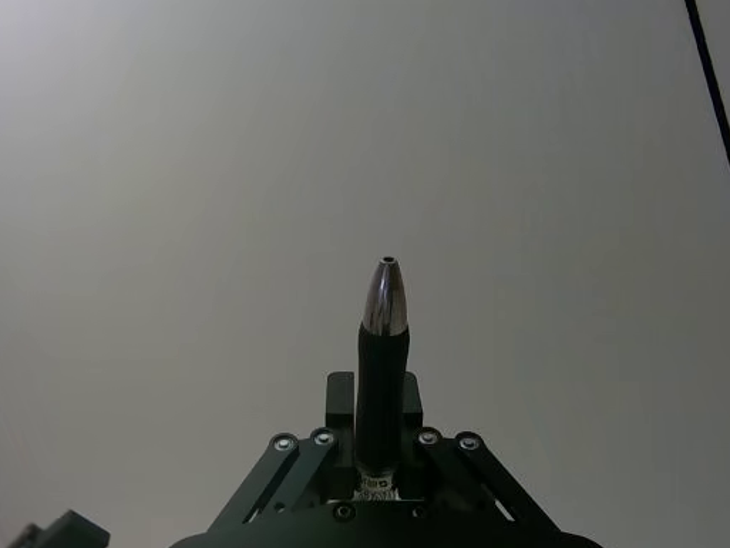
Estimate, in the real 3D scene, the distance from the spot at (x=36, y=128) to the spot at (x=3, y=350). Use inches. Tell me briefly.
About 12.0 in apart.
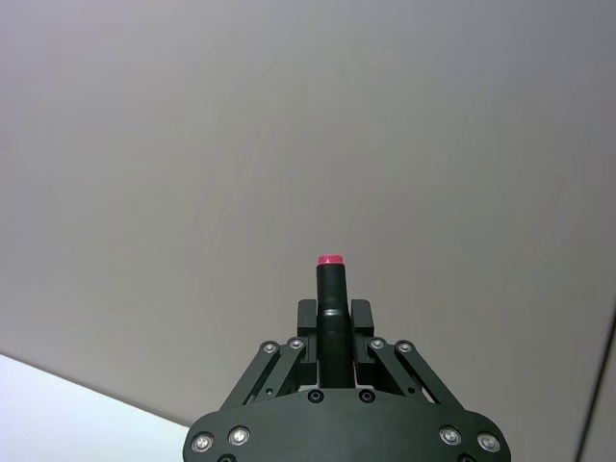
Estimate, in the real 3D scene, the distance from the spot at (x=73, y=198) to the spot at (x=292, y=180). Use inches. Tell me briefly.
About 10.5 in apart.
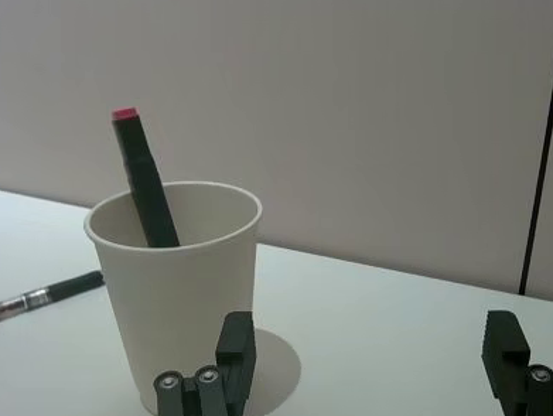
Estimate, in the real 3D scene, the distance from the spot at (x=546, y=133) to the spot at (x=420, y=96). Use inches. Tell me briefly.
About 3.6 in apart.
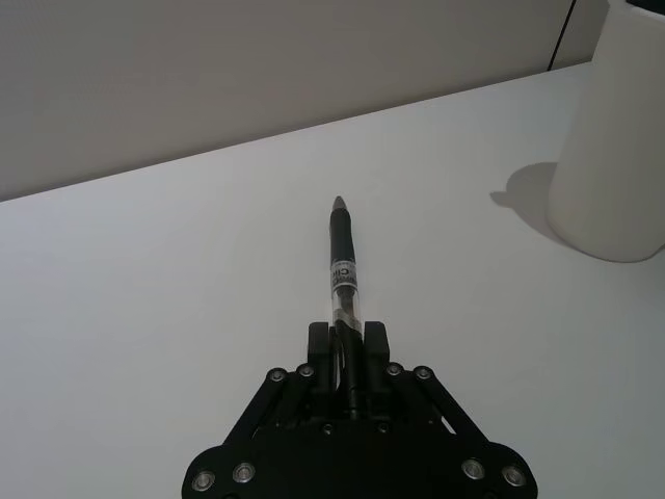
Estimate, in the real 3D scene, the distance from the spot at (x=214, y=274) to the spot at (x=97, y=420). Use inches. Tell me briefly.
About 3.1 in apart.
